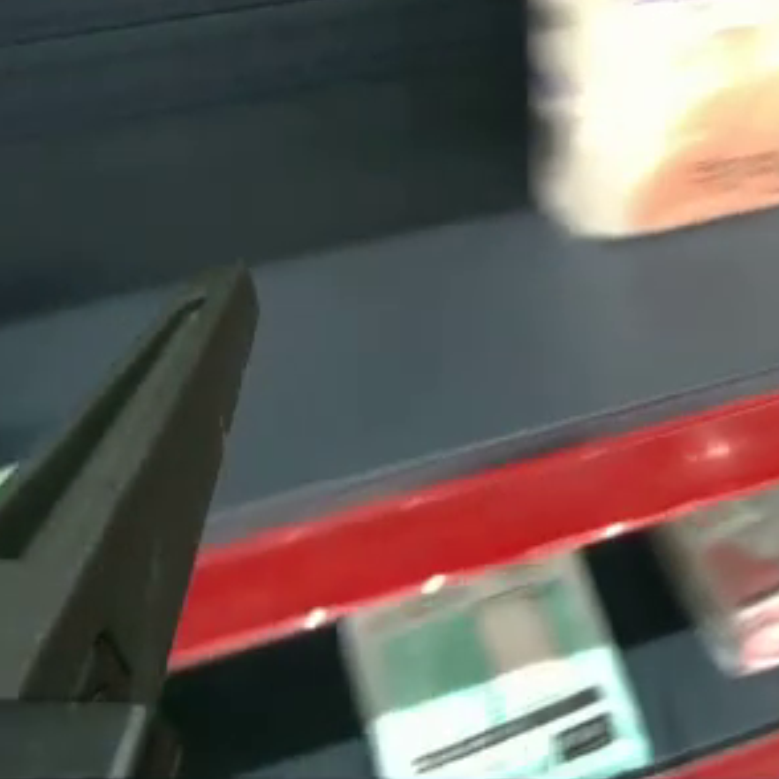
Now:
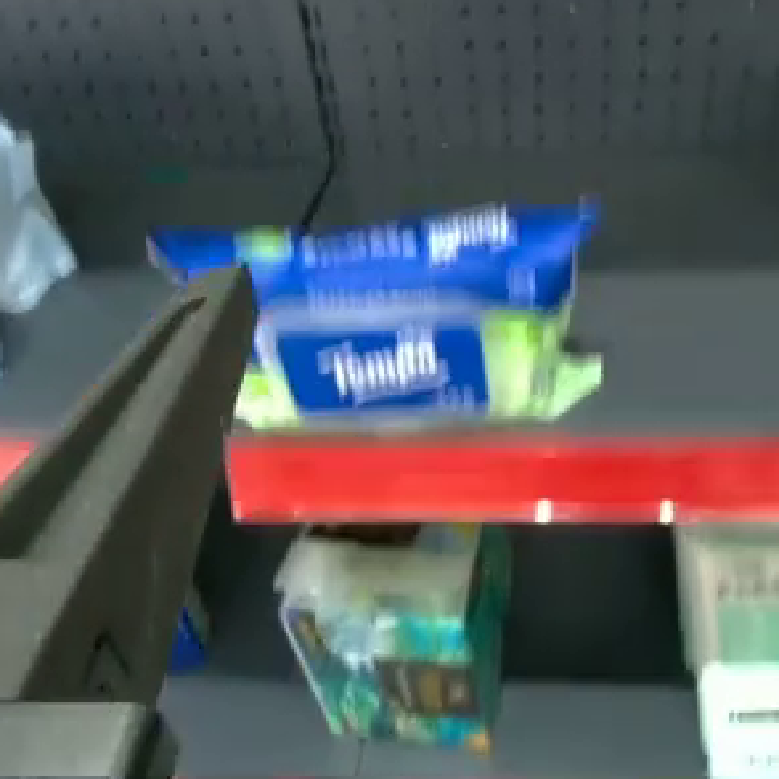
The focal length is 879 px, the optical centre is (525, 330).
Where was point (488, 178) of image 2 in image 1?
out of view
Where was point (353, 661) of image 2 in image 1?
out of view
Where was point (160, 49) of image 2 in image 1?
out of view
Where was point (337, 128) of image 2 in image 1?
out of view
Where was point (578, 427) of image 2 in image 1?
out of view
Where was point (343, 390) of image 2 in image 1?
out of view
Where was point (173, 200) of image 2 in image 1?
out of view
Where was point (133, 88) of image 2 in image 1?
out of view
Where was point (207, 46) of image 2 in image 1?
out of view
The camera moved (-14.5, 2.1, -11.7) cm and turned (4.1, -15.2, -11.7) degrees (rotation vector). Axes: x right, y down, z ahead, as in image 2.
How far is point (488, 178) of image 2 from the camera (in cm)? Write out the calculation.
Match in image 1: out of view, so can't triangulate
Depth by eye ≈ 65.7 cm
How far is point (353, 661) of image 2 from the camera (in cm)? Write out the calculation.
Match in image 1: out of view, so can't triangulate
Depth by eye ≈ 66.3 cm
